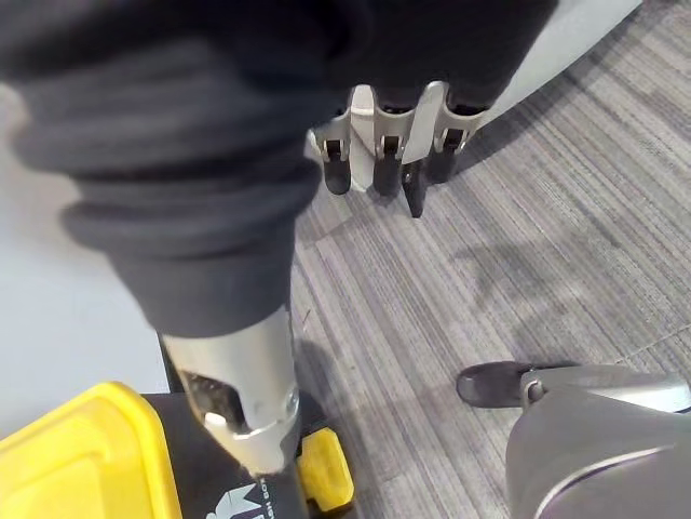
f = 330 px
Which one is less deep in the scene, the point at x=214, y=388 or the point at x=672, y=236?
The point at x=214, y=388.

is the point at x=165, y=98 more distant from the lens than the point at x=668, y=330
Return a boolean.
False

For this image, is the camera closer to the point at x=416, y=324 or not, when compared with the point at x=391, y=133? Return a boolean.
False

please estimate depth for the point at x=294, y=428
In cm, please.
8cm.

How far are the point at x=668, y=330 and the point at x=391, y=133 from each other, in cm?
58cm.

